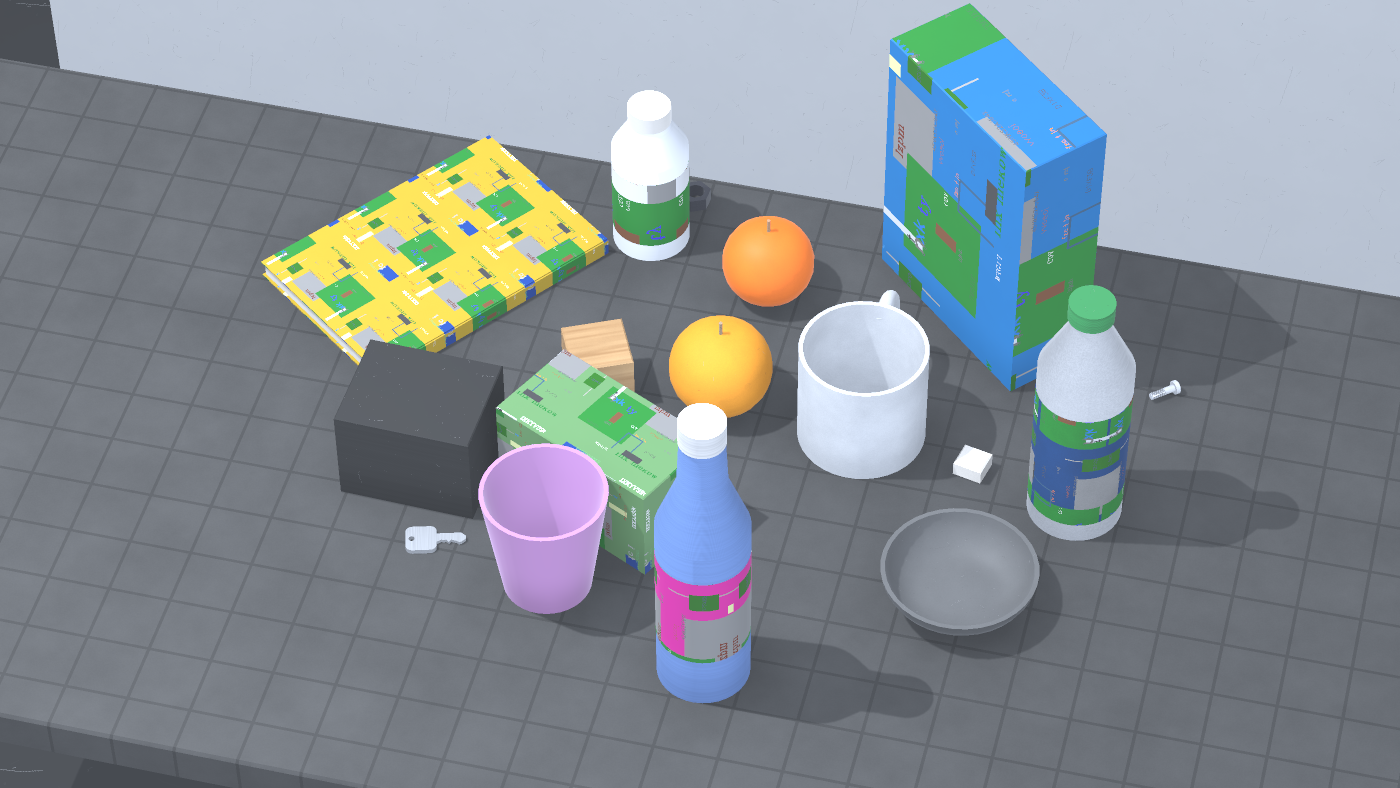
the spot at (1352, 639) camera distance = 271 cm
the key located at (428, 539) camera distance = 277 cm
the bottle located at (1081, 421) camera distance = 269 cm
the block located at (972, 464) camera distance = 280 cm
the box located at (418, 428) camera distance = 274 cm
